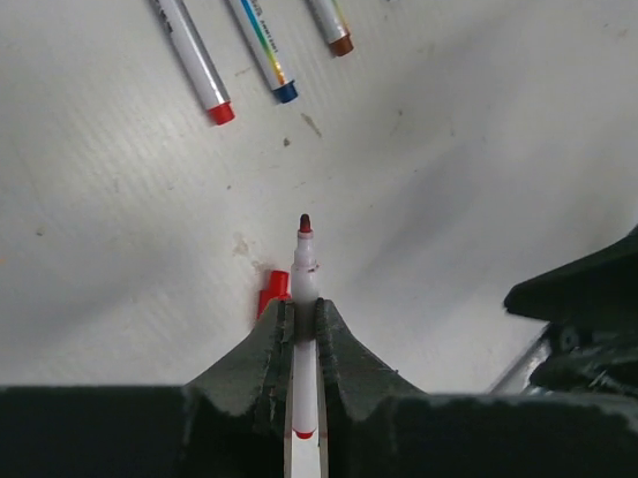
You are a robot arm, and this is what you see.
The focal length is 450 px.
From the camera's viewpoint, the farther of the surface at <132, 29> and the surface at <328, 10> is the surface at <328, 10>.
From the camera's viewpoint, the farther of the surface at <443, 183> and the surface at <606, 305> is the surface at <443, 183>.
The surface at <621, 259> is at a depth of 17.5 cm.
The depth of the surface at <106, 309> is 18.0 cm.
